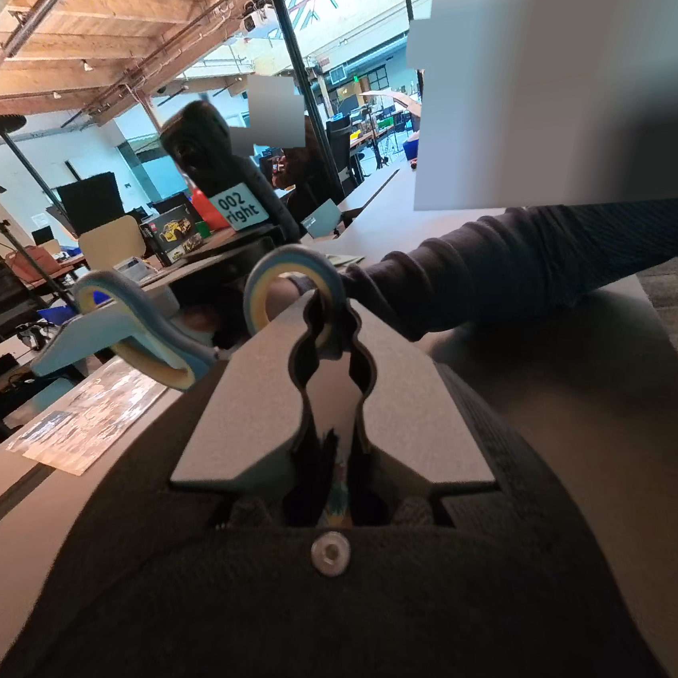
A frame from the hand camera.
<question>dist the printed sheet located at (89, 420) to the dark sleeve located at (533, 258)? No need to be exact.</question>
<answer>56 cm</answer>
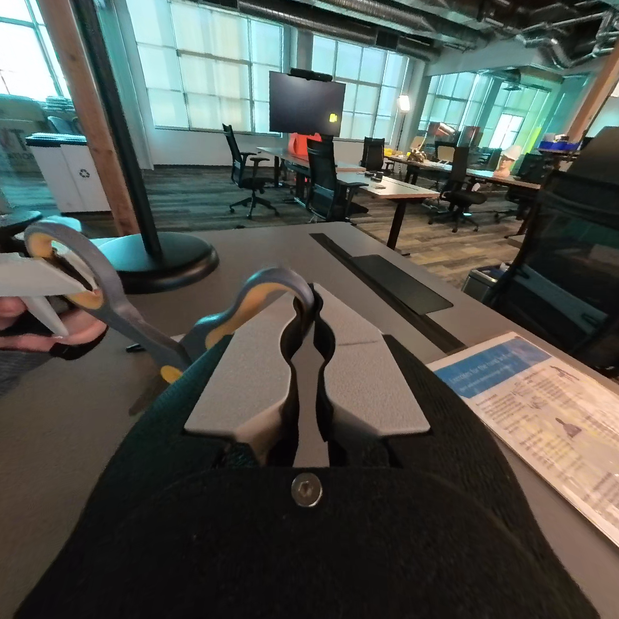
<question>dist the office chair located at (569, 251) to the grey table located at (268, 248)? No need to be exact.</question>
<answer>109 cm</answer>
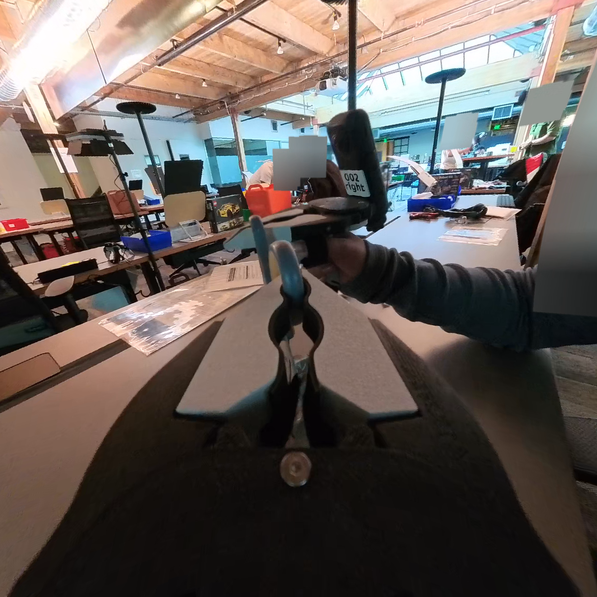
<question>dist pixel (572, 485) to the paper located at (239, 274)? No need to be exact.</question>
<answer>68 cm</answer>
